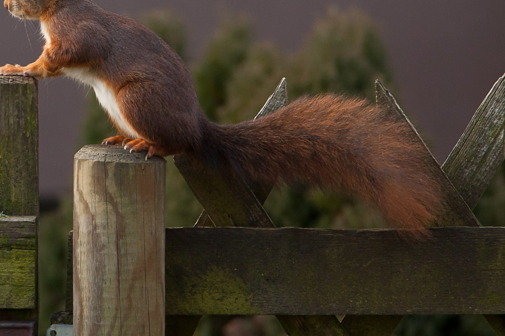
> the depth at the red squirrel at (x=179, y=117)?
79.1 cm
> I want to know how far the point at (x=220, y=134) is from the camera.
79.9 cm
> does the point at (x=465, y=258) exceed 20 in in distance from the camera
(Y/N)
Y
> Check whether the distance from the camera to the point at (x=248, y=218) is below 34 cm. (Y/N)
N
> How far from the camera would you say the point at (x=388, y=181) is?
74.3 cm
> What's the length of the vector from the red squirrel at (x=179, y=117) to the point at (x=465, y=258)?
23.3 cm
